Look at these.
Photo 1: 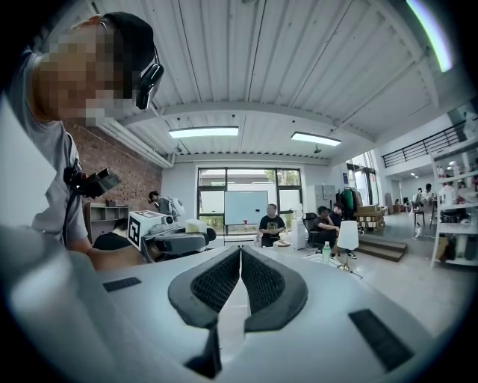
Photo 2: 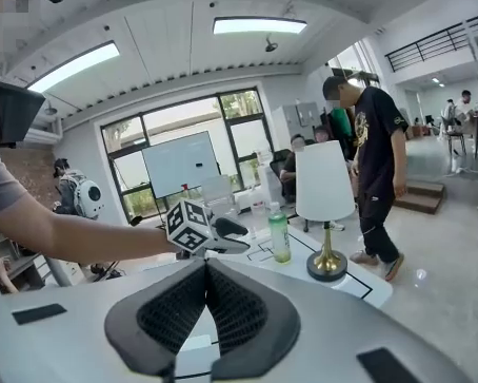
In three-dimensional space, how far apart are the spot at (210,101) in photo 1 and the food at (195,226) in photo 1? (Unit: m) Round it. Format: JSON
{"answer_m": 1.9}
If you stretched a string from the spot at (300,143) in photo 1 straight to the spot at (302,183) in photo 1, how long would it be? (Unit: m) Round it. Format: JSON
{"answer_m": 1.4}
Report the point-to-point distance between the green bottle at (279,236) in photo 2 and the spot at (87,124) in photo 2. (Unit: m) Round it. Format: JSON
{"answer_m": 3.7}
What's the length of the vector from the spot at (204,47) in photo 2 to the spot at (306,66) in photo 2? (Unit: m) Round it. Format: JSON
{"answer_m": 2.5}
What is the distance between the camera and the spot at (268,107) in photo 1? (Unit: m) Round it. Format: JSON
{"answer_m": 1.5}
